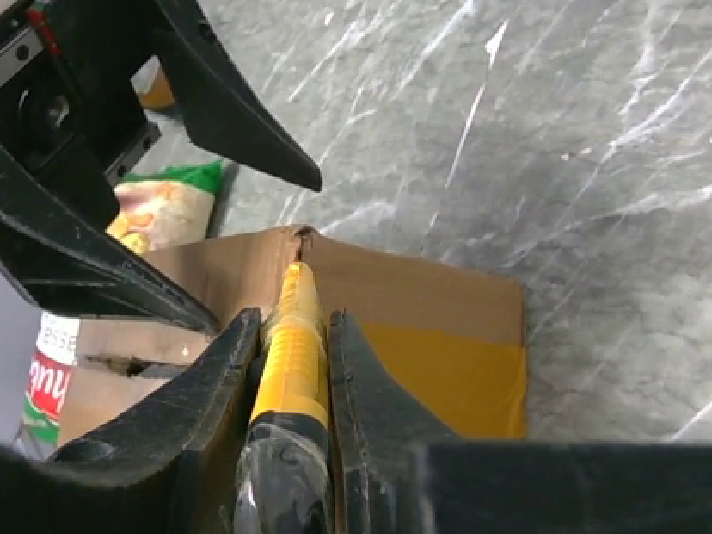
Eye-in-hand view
The surface at <601, 274> appears at a camera distance of 30.7 centimetres.
The camera is separated from the surface at <492, 329> by 30.4 centimetres.
The surface at <427, 14> and the surface at <492, 329> are 22.8 centimetres apart.
